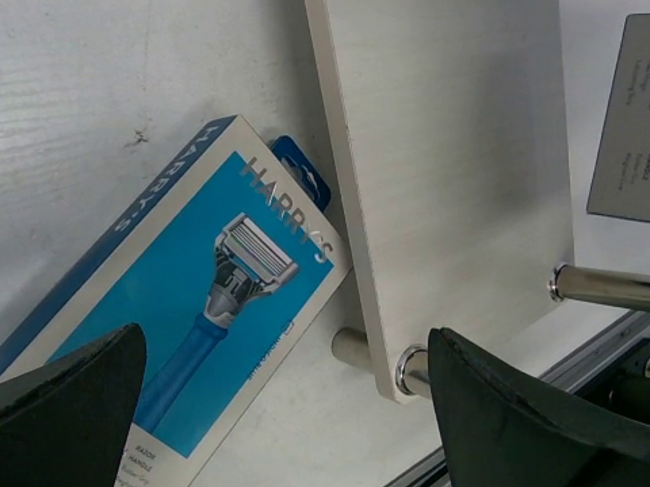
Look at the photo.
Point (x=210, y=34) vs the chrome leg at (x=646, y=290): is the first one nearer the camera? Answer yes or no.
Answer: Yes
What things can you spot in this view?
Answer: razor box, small blue package, pale panel, metal posts, grey printed item, dark gripper fingers
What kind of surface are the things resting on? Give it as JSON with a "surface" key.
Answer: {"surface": "a pale, whitish-grey flat surface with faint marks"}
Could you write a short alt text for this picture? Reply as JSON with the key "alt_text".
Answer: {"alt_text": "A boxed Harry's razor lying on a pale surface beside a light-coloured panel with metal posts, seen between two dark gripper fingers"}
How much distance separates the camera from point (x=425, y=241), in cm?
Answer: 30.9 cm.
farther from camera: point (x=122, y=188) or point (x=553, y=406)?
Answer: Farther: point (x=122, y=188)
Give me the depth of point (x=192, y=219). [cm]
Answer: 25.7 cm or so.
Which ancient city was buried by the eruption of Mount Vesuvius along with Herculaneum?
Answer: Pompeii
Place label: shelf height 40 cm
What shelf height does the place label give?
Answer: 40 cm
